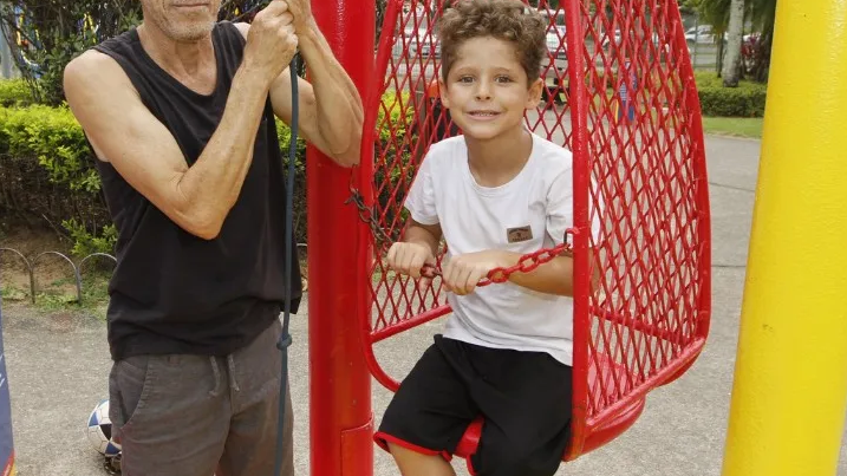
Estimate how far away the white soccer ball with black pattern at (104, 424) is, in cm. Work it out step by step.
Opposite edges: (101, 400), (115, 457)
Real size ≈ 22.5 cm
Size in the image = √((115 - 101)² + (457 - 400)²) = 59 px
Focal length ≈ 860 px
Depth = focal length × real size / size in the image = 860 × 22.5 / 59 = 328.0 cm
